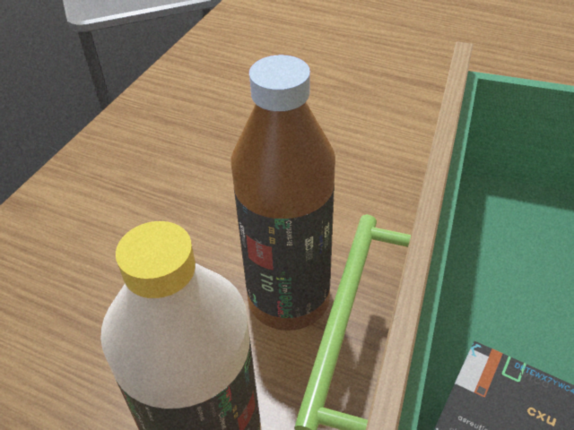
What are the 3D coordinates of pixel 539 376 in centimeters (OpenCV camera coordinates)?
(12.4, 8.0, 30.3)

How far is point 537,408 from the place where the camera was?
29.1 centimetres

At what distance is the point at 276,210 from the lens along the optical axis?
0.34m

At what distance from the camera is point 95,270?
0.46 meters

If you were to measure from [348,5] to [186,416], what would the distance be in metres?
0.58

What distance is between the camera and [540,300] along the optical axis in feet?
1.36

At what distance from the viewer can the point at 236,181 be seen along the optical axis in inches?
13.40

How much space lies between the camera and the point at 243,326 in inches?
10.98

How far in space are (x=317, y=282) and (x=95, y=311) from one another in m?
0.16

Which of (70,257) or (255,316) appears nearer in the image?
(255,316)

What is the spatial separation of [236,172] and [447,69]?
1.229ft

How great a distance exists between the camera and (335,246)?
18.56 inches

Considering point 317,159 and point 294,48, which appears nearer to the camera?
point 317,159

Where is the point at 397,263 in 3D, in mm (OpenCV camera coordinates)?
(82, 36, 458)

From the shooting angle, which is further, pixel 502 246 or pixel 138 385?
pixel 502 246

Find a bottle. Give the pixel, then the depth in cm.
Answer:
(178, 338), 25.5 cm

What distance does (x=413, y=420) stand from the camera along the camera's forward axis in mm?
266

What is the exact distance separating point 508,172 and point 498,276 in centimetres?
10.2
